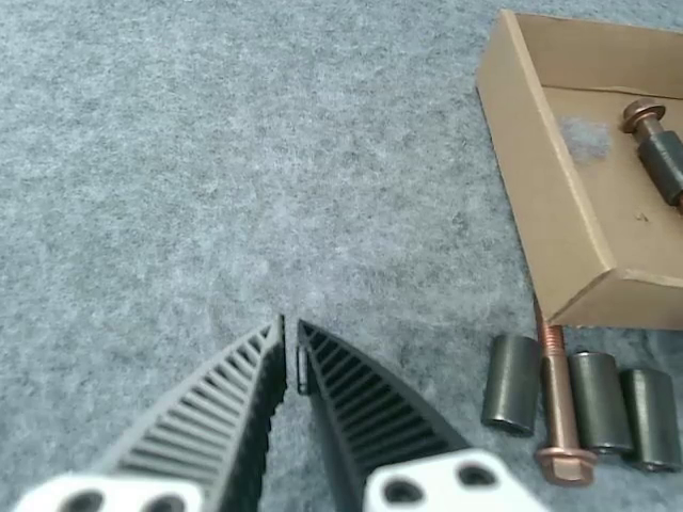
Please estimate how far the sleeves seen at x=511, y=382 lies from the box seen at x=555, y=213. 6.2 centimetres
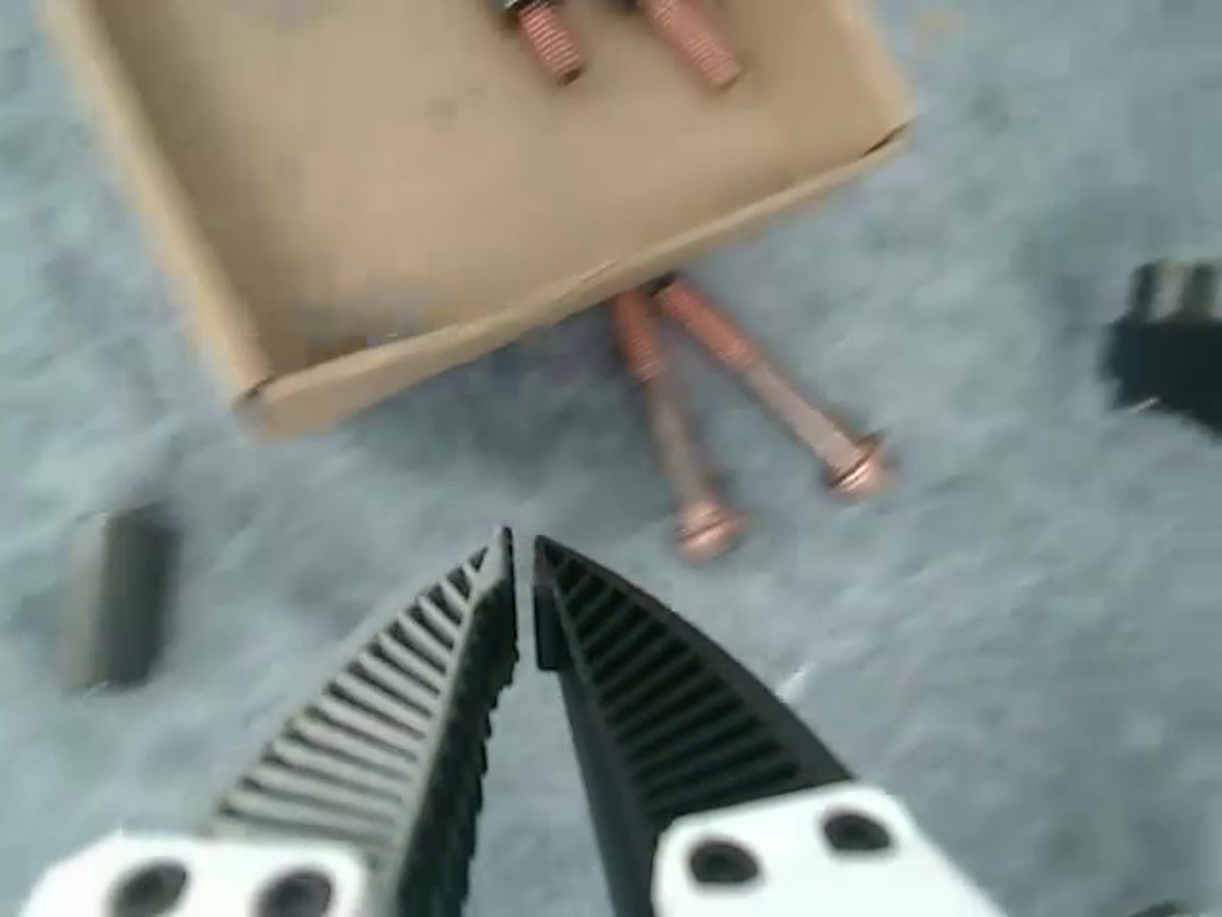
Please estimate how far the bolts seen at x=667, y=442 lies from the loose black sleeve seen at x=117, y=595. 11.9 centimetres
